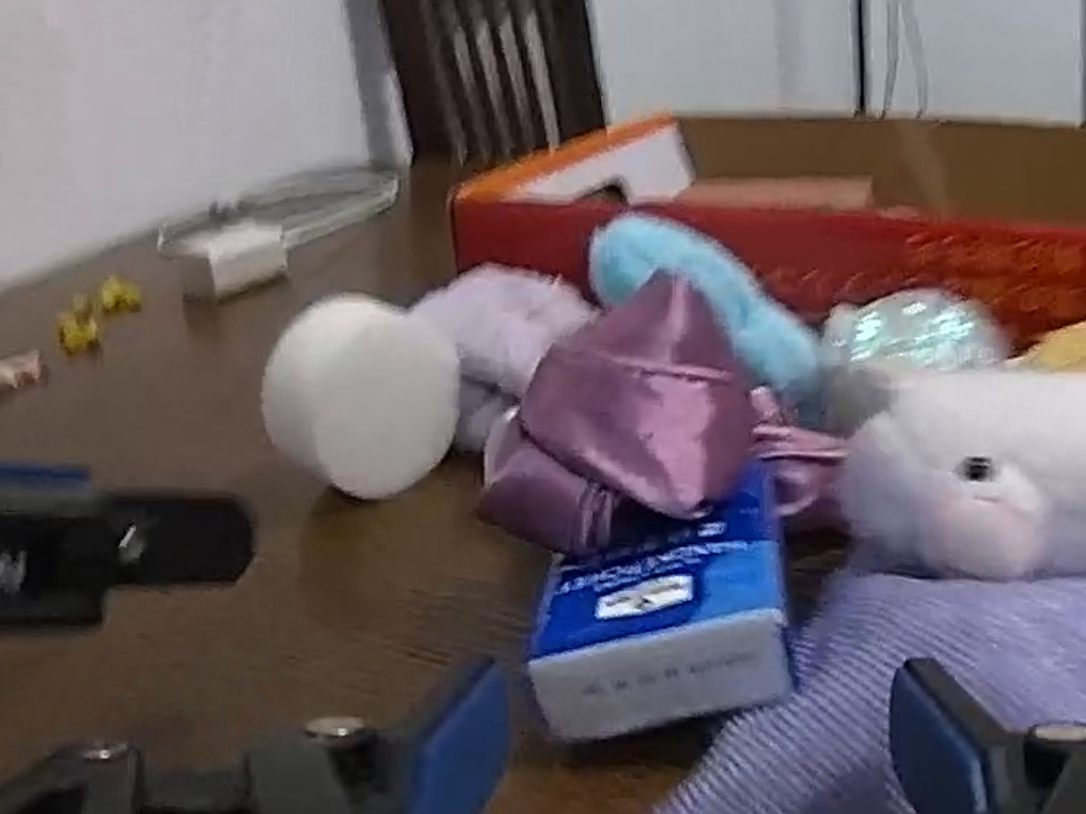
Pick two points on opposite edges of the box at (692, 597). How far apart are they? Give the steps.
Real size ≈ 5.1 cm
Edge pixels: (532, 633), (782, 578)
Size in the image = √((782 − 532)² + (633 − 578)²) = 256 px
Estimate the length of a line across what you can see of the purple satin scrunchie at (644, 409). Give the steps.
Real size ≈ 5.4 cm
Edge pixels: (566, 555), (746, 382)
Size in the image = √((746 − 566)² + (555 − 382)²) = 250 px
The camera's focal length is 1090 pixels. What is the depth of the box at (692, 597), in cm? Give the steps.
Distance = focal length × real size ÷ size in the image = 1090 × 5.1 ÷ 256 = 21.7 cm
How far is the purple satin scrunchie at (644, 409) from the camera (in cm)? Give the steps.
Distance = focal length × real size ÷ size in the image = 1090 × 5.4 ÷ 250 = 23.5 cm
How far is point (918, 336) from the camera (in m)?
0.308
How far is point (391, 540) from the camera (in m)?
0.309
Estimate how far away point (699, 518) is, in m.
0.236
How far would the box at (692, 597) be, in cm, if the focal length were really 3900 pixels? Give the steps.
Distance = focal length × real size ÷ size in the image = 3900 × 5.1 ÷ 256 = 77.7 cm
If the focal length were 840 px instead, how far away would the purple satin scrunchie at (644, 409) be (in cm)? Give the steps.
Distance = focal length × real size ÷ size in the image = 840 × 5.4 ÷ 250 = 18.1 cm
